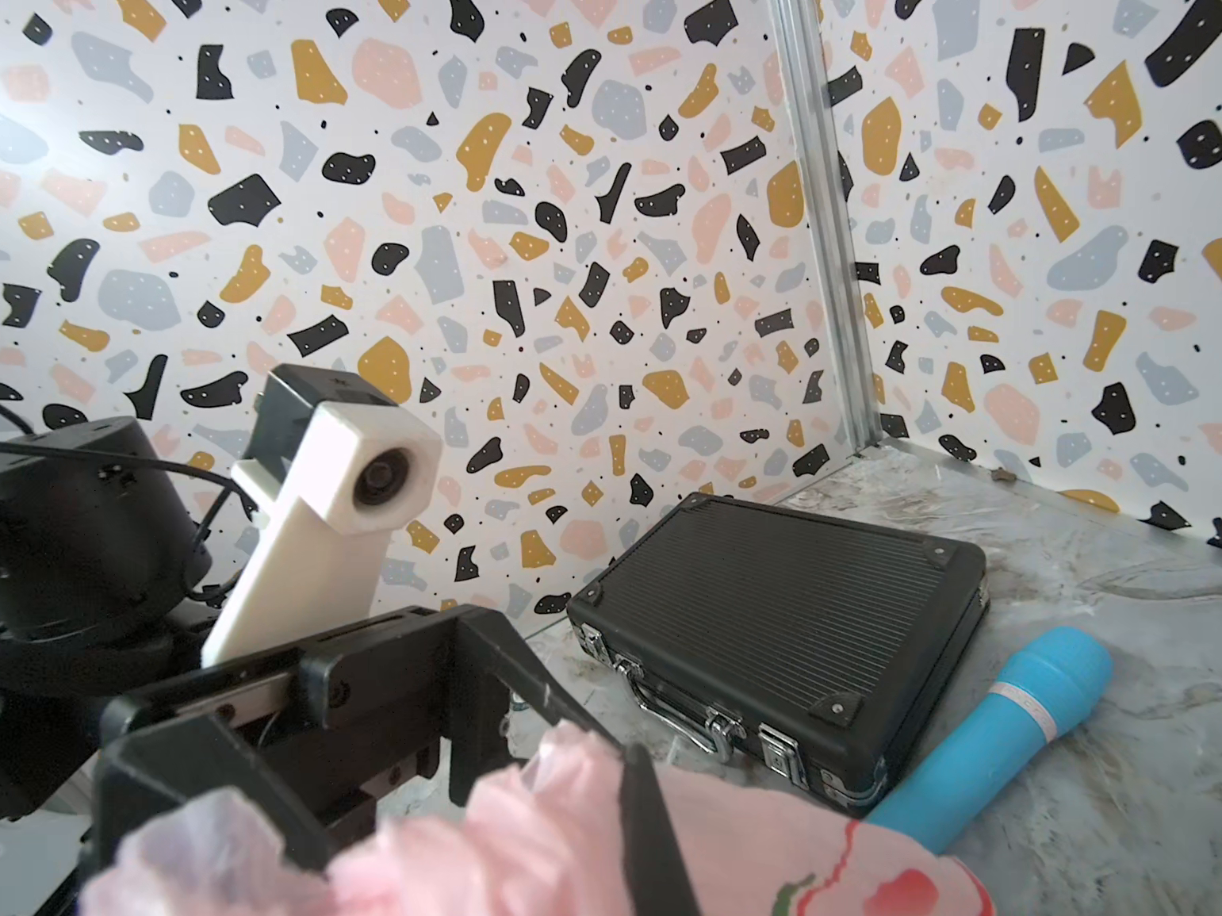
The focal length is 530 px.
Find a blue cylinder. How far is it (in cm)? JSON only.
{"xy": [1045, 693], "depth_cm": 31.2}
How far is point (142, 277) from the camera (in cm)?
49.2
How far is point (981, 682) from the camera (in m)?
0.370
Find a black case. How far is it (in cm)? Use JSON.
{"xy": [781, 626], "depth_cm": 39.5}
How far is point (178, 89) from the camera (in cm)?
46.8
